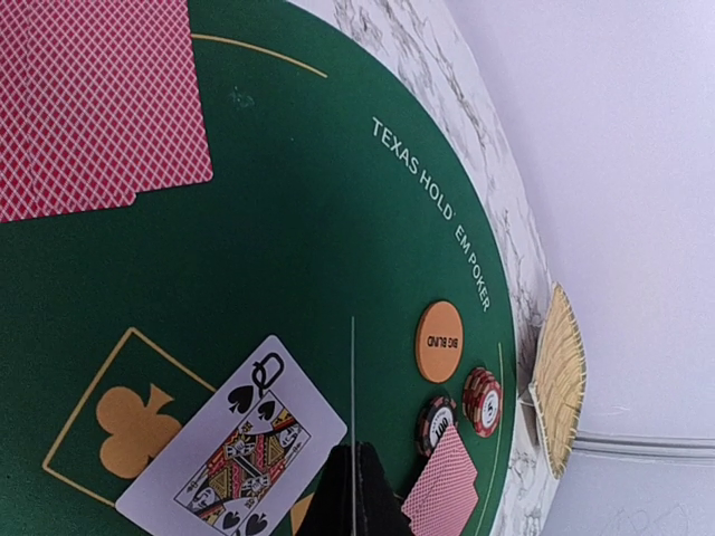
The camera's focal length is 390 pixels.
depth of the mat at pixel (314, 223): 164 mm
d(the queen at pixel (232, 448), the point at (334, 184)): 120 mm
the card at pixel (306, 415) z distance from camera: 153 mm
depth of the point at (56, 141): 90 mm
